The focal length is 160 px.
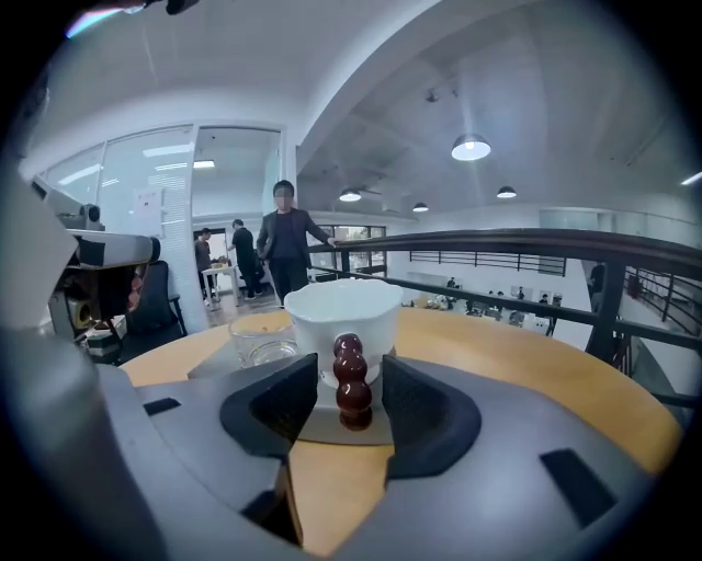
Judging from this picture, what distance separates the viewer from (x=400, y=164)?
382.9cm

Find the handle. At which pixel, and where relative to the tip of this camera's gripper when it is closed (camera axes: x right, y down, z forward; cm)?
(353, 379), offset (0.8, 0.5, -2.0)

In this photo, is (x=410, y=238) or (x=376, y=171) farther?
(x=376, y=171)

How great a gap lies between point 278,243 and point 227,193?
3557 millimetres

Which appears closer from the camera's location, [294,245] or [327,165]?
[294,245]

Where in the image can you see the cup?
[341,311]

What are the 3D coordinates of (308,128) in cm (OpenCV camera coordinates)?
(-41.6, -144.0, 124.6)

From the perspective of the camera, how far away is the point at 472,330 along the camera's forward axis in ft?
1.077

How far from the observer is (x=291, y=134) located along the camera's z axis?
1.387 metres

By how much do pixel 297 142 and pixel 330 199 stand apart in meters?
3.184

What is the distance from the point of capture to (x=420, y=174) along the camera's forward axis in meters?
4.204

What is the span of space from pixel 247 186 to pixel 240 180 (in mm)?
237

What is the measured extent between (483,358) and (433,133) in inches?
162.83

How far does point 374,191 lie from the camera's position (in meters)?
4.153

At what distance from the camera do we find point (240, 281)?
12.465ft

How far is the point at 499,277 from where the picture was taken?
4.167 m

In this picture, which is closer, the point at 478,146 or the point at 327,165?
the point at 478,146

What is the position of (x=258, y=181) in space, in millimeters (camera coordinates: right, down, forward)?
(-2420, -2512, 3596)

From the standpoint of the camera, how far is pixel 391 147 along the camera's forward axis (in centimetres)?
315.1
